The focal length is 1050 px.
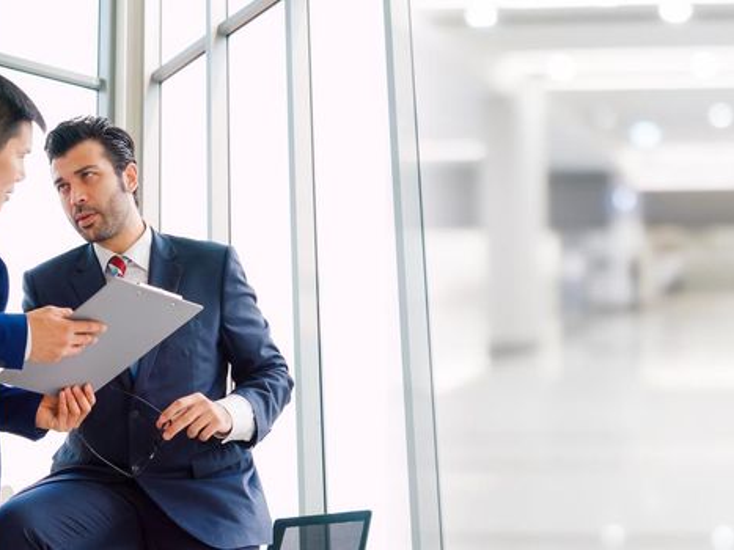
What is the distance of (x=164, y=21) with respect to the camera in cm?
563

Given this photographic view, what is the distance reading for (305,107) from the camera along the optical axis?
376 centimetres

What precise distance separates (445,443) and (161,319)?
916 mm

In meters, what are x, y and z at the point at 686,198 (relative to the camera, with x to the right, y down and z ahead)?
(0.51, -0.12, 1.64)

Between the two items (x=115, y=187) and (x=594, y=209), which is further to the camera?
(x=115, y=187)

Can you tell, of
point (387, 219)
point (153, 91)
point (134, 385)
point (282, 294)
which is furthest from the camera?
point (153, 91)

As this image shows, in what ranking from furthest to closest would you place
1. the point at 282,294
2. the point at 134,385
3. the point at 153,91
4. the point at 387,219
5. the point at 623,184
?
1. the point at 153,91
2. the point at 282,294
3. the point at 387,219
4. the point at 134,385
5. the point at 623,184

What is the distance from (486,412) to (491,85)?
65 centimetres

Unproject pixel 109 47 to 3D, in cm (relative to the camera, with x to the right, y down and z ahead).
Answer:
(-134, -119, 556)

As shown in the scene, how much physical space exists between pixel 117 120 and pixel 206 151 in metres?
0.93

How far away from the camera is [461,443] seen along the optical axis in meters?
2.36

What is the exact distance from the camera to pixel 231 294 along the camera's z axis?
2.22 metres

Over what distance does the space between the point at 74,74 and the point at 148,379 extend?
3670 millimetres

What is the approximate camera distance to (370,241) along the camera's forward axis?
357cm

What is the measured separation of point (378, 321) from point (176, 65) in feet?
8.06

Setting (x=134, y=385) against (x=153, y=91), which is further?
(x=153, y=91)

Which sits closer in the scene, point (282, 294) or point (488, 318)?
point (488, 318)

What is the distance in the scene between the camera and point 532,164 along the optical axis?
6.40ft

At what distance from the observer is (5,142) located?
6.11ft

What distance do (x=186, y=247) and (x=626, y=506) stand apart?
1063 mm

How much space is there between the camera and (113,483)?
213cm

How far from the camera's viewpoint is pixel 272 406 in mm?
2155

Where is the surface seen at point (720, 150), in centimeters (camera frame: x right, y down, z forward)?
(55, -19, 160)
